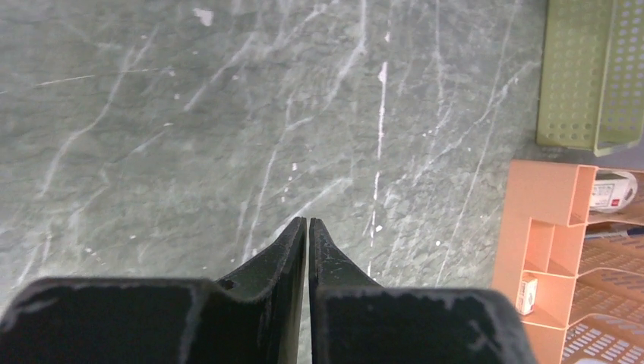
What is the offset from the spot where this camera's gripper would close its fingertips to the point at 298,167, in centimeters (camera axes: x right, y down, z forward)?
(-1.5, -3.2, 14.7)

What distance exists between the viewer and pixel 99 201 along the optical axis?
21.7cm

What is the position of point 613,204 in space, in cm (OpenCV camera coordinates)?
(48.8, 3.4, 54.1)

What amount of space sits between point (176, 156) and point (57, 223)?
8.4cm

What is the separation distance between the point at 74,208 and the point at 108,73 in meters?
0.091

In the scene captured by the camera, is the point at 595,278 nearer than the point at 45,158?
No

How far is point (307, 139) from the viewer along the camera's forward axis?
0.974ft

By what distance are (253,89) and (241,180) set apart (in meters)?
0.074

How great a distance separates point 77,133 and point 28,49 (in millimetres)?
51

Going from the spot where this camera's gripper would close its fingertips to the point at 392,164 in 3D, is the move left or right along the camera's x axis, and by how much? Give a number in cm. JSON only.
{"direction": "right", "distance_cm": 8.4}

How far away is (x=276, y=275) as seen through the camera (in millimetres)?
82

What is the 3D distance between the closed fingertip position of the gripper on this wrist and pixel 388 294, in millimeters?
117

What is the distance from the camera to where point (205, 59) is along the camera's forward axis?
240 mm

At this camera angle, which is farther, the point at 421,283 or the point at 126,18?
the point at 421,283

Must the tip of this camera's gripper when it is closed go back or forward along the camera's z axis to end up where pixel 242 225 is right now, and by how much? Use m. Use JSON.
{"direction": "forward", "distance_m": 0.126}

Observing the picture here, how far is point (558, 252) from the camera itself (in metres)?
0.480

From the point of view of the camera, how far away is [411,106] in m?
0.362

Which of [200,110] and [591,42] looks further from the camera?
[591,42]

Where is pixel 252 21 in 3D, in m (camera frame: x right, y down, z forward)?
(-0.053, -0.127, 0.254)

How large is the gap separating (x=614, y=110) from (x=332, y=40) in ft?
1.969

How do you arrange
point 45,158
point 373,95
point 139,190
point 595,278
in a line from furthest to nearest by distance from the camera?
point 595,278
point 373,95
point 139,190
point 45,158

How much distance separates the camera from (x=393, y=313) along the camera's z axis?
0.032m

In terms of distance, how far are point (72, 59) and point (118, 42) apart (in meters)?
0.028

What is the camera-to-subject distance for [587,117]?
0.458m

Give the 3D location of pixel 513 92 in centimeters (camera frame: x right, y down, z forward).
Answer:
(27.9, -13.2, 47.1)

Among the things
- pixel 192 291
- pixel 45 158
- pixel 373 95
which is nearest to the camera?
pixel 192 291

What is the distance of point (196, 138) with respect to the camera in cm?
24.4
